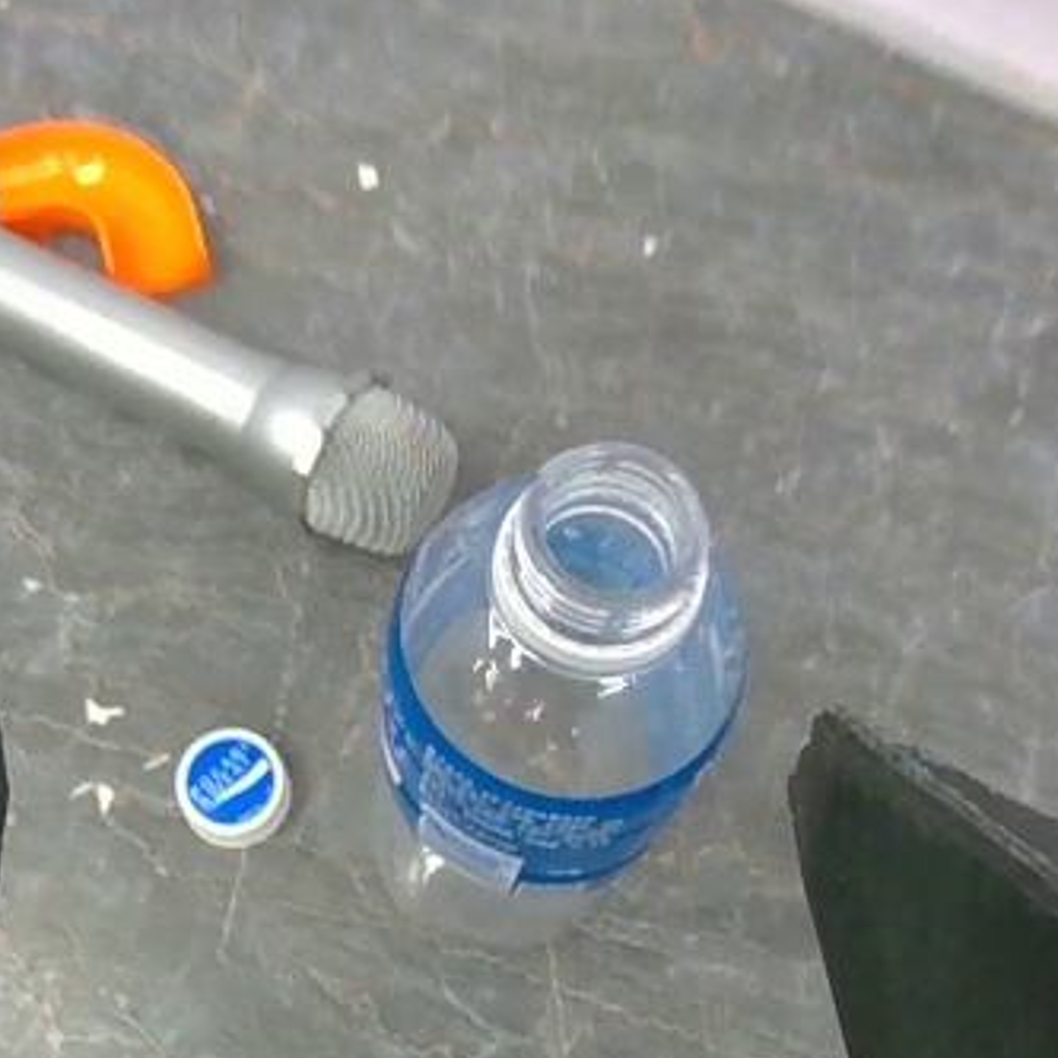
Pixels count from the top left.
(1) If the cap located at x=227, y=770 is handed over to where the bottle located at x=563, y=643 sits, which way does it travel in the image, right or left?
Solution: Right
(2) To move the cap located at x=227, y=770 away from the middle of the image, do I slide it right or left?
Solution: Left
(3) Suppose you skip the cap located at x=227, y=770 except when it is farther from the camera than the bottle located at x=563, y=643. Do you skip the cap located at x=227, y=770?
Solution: No
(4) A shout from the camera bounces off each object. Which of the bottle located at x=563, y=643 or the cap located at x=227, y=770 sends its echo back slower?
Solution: The cap
